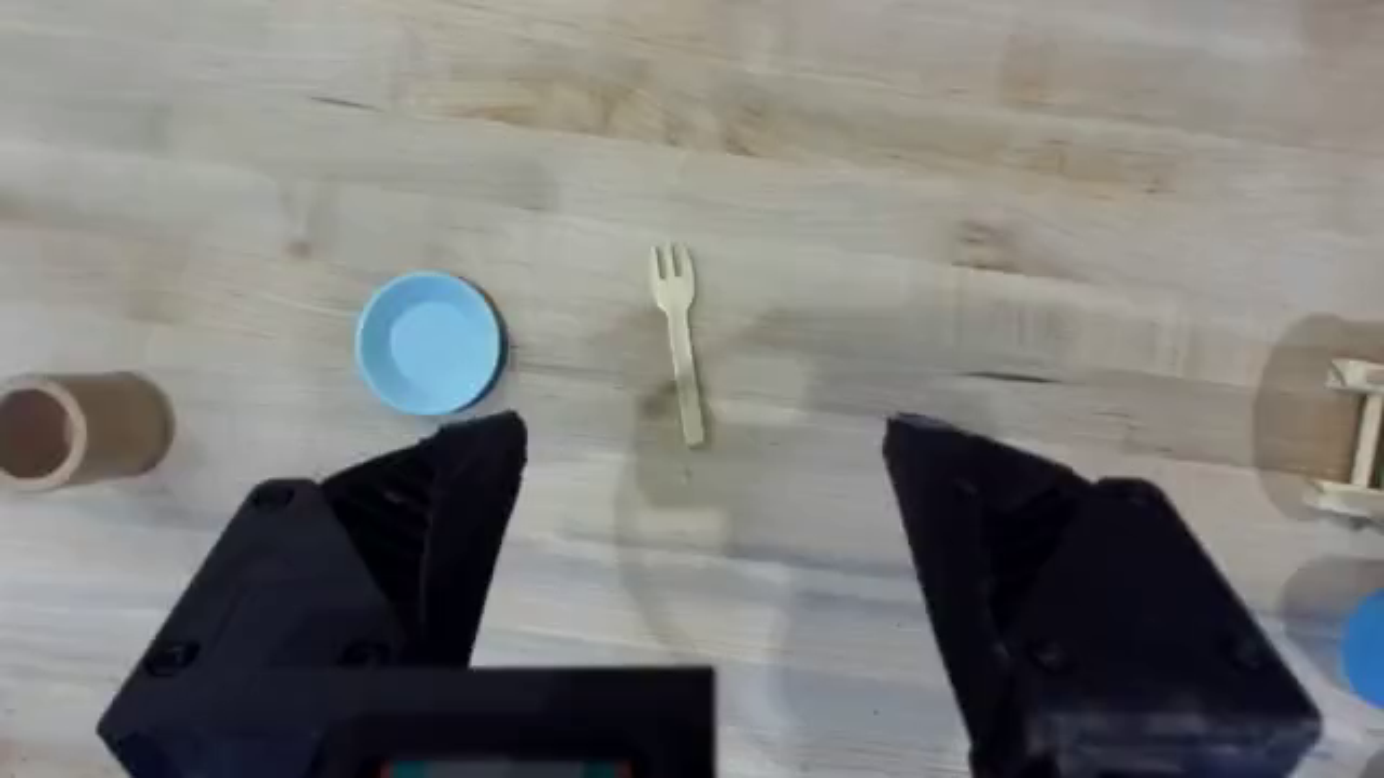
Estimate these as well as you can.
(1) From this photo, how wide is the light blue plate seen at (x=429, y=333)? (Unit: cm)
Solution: Probably around 7.9 cm.
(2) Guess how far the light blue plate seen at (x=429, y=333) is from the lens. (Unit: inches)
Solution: The light blue plate seen at (x=429, y=333) sits about 17.2 in away.
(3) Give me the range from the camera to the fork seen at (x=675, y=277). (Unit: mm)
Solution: 438 mm.
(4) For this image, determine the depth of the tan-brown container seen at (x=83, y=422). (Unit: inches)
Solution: About 15.2 in.
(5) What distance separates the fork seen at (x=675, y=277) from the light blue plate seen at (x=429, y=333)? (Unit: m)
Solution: It comes to 0.140 m.
